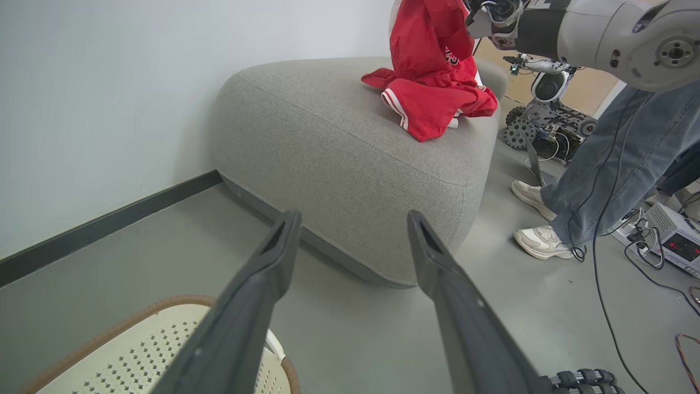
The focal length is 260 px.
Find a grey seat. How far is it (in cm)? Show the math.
Location: (328, 137)
Edge pixels: (218, 95), (476, 215)
Size in pixels = sqrt((476 - 218)^2 + (215 - 95)^2) = 285 px
Real size: about 53.5 cm
Distance = focal length * real size / size in pixels = 260 * 53.5 / 285 = 48.8 cm
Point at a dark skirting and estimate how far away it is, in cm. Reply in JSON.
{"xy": [110, 224], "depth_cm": 50.1}
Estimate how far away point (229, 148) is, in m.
0.54
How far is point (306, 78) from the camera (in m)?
0.51
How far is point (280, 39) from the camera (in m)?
0.62
